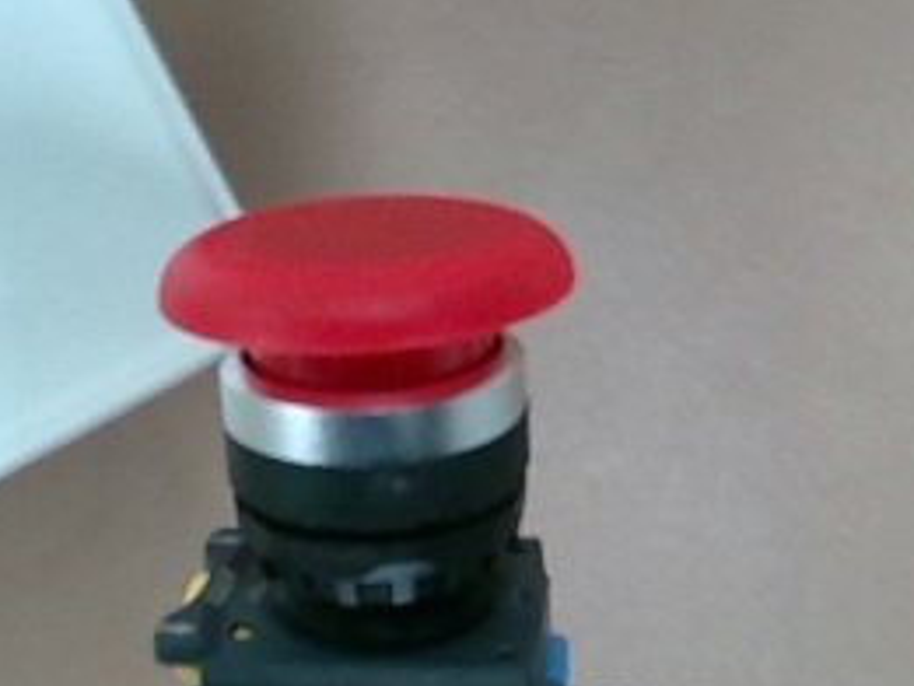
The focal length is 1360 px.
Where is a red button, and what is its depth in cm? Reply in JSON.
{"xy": [355, 295], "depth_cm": 11.9}
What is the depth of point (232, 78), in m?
0.395
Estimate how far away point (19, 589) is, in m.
0.403
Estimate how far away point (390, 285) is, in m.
0.120
